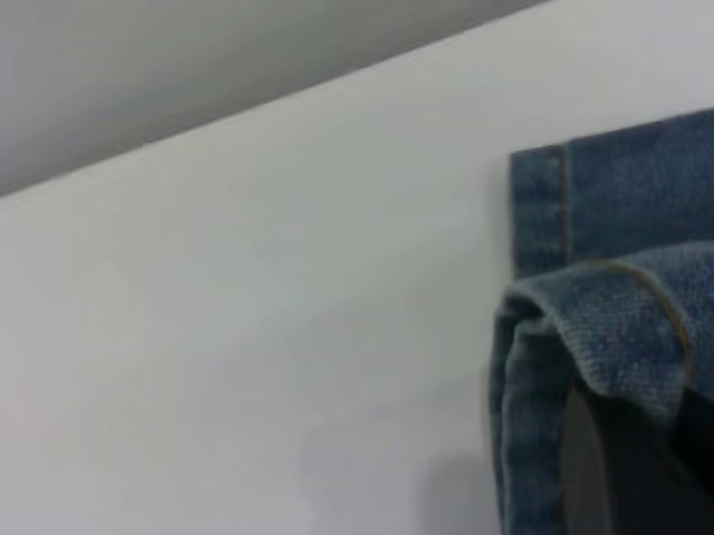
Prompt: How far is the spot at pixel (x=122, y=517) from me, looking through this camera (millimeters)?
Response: around 317 millimetres

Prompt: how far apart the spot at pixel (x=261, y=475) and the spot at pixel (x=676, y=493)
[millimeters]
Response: around 240 millimetres

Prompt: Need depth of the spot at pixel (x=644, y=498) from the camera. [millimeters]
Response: around 88 millimetres

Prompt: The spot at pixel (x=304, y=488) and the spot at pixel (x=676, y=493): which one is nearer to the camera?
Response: the spot at pixel (x=676, y=493)

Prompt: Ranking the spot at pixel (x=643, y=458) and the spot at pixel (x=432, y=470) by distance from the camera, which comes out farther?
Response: the spot at pixel (x=432, y=470)

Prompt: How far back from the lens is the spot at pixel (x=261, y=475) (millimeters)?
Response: around 305 millimetres

